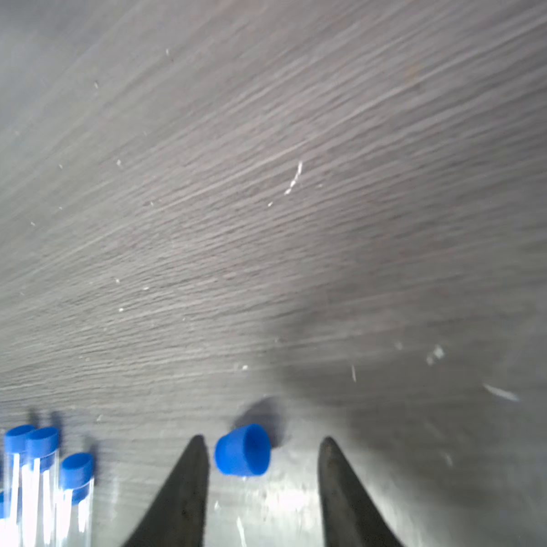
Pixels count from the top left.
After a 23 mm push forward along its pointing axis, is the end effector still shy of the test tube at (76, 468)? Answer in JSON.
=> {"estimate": true}
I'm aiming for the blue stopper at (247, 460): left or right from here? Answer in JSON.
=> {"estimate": "left"}
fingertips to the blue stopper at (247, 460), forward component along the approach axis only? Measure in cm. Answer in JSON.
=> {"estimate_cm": 1.0}
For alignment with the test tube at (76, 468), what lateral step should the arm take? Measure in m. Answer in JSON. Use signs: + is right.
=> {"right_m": -0.106}
